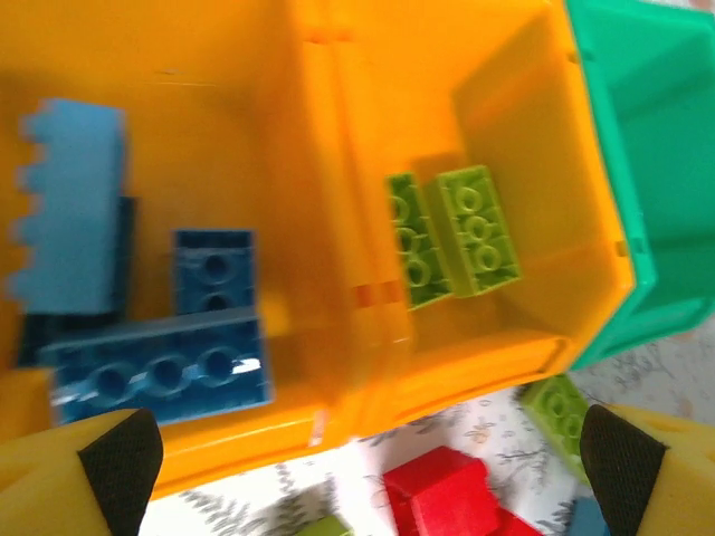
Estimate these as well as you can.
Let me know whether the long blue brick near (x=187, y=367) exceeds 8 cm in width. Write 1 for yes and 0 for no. 0
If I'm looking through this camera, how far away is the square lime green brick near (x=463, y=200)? approximately 22.8 cm
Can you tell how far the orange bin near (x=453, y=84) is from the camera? approximately 24.3 cm
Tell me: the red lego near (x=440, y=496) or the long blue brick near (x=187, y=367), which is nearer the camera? the long blue brick
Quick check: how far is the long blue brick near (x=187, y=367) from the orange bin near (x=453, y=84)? approximately 20.2 cm
